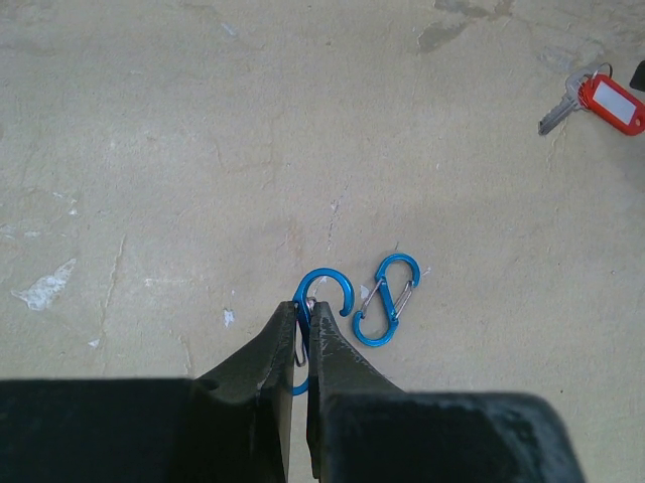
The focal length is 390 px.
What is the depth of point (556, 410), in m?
0.221
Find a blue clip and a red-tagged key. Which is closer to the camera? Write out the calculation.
Blue clip: at (393, 307), depth: about 20.7 cm
Red-tagged key: at (603, 96), depth: about 23.3 cm
Depths: 20.7 < 23.3
Answer: blue clip
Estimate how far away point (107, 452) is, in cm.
2.9
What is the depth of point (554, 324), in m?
0.224
